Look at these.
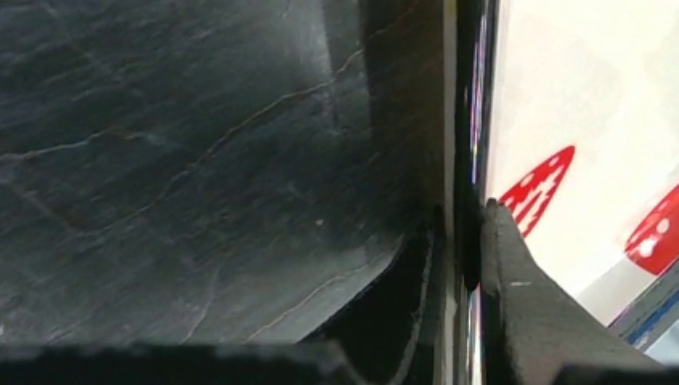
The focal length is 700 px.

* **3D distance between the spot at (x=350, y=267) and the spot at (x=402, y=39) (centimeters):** 5.3
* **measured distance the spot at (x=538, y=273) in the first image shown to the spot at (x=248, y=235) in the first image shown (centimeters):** 4.6
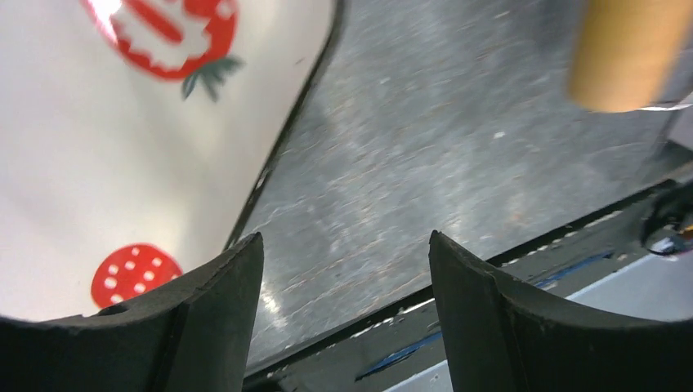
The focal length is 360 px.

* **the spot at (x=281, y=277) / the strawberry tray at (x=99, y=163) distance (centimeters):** 11.9
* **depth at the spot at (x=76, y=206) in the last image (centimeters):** 15.4
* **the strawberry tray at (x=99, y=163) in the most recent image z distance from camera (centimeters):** 14.9
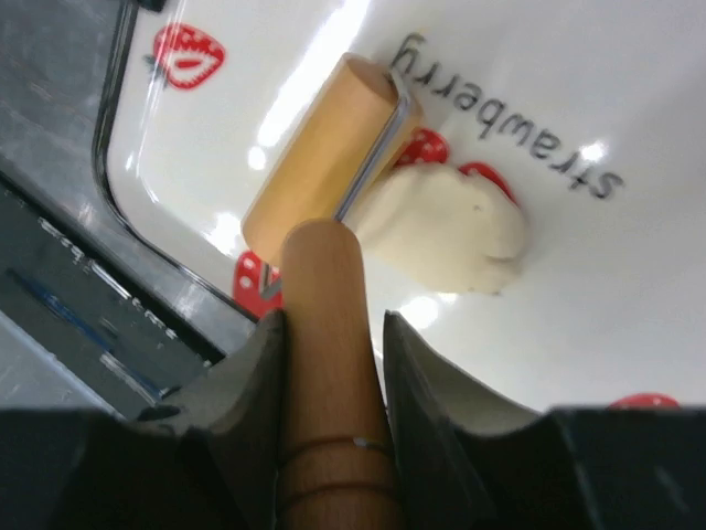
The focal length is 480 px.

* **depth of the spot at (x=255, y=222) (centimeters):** 21.0
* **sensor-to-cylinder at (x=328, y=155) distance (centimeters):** 18.1
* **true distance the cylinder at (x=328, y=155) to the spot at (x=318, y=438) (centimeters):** 11.0
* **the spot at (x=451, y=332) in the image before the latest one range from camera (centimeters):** 11.9
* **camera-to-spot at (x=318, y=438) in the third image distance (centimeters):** 10.5
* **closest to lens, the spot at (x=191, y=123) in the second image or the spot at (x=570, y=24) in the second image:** spot at (x=191, y=123) in the second image
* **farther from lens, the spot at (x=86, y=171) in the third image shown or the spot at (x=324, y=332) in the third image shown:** spot at (x=86, y=171) in the third image shown
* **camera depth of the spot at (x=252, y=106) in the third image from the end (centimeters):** 9.8
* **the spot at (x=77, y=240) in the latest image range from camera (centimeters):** 31.9
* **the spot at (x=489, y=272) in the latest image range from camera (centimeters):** 21.9
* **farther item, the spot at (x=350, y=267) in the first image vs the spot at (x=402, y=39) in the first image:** spot at (x=350, y=267) in the first image
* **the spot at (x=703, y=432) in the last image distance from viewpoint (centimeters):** 3.3
